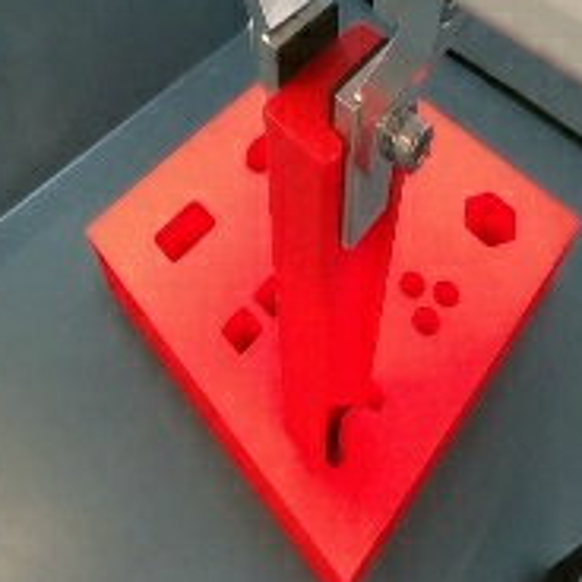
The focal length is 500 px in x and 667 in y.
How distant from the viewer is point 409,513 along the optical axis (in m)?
0.28

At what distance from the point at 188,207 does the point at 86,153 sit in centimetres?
15.1

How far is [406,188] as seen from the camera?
32.7 cm

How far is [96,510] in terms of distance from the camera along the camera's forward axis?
29.0 cm

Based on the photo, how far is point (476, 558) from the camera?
0.891 ft

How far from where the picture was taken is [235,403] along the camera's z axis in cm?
26.3

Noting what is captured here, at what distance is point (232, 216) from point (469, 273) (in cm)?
15.0

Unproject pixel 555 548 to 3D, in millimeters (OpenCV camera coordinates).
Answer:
(148, 109, 272)

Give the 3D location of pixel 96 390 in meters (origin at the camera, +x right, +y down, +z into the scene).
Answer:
(-0.127, 0.049, 0.324)

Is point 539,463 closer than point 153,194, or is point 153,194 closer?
point 539,463

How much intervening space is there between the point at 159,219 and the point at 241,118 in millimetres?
87

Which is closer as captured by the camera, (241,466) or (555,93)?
(241,466)

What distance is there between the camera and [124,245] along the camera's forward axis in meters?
0.31

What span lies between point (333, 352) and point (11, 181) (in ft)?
1.07

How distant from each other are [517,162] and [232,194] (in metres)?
0.24

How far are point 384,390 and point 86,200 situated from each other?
27.0cm

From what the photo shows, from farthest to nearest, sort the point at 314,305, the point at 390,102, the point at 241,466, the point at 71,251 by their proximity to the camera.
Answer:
the point at 71,251 → the point at 241,466 → the point at 314,305 → the point at 390,102

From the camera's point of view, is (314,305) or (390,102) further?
(314,305)

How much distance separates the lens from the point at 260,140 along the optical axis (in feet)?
1.17

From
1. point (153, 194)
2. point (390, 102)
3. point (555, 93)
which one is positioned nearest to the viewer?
point (390, 102)

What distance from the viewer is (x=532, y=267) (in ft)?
0.97

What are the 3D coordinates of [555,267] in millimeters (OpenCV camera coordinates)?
(167, -11, 307)

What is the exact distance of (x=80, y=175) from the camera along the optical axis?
0.41m
